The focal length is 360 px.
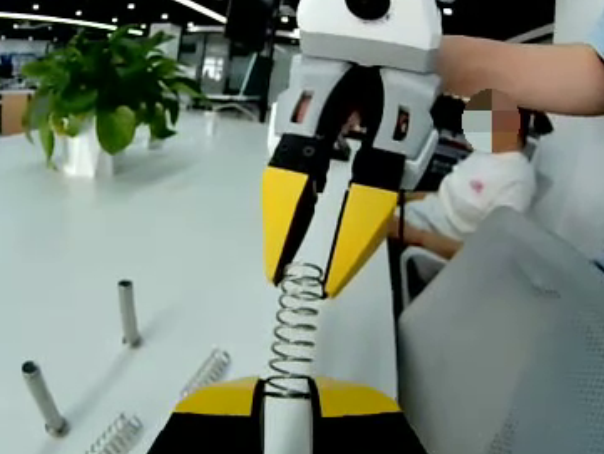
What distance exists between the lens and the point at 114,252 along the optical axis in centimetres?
37.3

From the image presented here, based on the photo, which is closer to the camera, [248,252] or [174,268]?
[174,268]

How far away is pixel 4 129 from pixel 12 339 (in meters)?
4.280

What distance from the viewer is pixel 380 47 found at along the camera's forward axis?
16.5 cm

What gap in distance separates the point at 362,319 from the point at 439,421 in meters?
0.139

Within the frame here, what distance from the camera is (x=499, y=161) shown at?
0.977 metres

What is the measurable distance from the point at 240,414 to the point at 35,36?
22.724ft

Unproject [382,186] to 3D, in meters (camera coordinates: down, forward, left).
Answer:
(-0.017, 0.146, -0.034)

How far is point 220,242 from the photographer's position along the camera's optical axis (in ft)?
1.474

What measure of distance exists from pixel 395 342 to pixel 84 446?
0.939ft

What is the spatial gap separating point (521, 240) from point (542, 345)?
0.092 metres

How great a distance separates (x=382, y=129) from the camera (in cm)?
16.1

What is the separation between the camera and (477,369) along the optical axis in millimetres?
228

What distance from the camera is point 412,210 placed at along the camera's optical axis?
1107 millimetres

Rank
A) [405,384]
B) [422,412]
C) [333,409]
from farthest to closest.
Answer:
[405,384] → [422,412] → [333,409]

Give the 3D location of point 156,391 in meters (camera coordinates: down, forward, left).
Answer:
(0.117, 0.215, 0.101)

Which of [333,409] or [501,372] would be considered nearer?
[333,409]

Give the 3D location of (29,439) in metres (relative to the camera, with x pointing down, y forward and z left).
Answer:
(0.135, 0.140, 0.167)

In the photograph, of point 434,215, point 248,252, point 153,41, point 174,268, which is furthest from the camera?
point 434,215

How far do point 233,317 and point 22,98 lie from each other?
432.5 centimetres

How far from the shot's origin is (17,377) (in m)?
0.178

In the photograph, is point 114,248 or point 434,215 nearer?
point 114,248

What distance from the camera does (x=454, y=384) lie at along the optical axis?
0.237 metres
